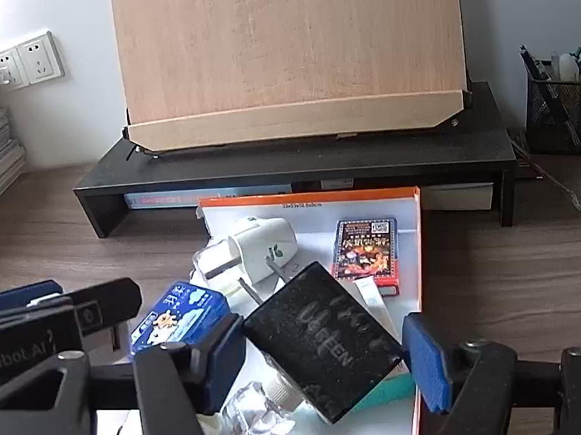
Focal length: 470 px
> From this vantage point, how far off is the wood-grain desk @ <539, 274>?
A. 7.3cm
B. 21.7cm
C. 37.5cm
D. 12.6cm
C.
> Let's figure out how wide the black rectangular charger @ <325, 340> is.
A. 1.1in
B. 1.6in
B.
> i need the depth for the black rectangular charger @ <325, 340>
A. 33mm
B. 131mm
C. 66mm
B.
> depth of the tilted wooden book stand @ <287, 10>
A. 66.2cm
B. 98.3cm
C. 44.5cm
C.
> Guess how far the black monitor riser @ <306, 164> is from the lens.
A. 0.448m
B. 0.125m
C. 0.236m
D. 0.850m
A.
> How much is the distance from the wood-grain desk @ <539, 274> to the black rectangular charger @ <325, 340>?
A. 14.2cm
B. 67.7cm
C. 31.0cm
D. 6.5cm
C.
